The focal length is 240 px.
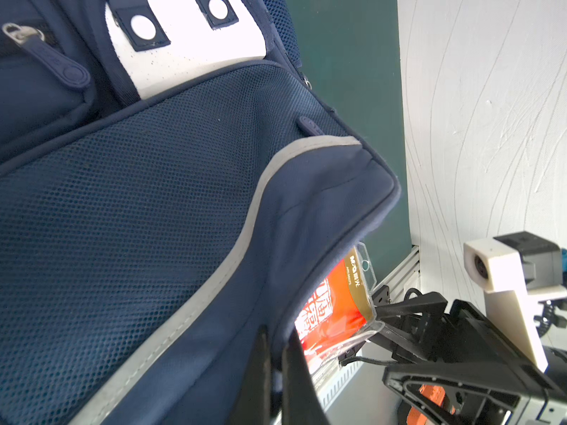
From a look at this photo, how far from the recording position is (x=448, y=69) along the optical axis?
55.5 cm

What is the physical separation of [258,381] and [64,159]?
0.436 feet

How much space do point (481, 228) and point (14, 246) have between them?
781 millimetres

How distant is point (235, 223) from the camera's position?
15.2 centimetres

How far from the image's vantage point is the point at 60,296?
11.3 cm

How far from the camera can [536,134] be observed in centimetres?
49.0

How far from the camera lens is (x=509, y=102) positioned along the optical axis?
0.503 m

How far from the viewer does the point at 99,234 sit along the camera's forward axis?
12.1cm

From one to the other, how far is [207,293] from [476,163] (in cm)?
67.0

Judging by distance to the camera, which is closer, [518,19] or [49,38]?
[49,38]

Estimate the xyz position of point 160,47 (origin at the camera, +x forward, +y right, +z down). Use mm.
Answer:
(144, -77, -97)

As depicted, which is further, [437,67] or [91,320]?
[437,67]

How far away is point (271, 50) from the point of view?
0.195 metres

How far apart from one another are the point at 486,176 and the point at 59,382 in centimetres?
74.4

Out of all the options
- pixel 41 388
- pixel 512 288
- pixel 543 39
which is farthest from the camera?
pixel 543 39

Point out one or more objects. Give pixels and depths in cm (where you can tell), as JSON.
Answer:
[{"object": "grey reflective strip", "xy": [248, 220], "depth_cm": 15.2}, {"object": "fine honeycomb mesh panel", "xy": [101, 227]}]

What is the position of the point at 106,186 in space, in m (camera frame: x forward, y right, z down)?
(0.123, -0.095, -0.013)

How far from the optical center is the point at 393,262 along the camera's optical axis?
62.5 centimetres
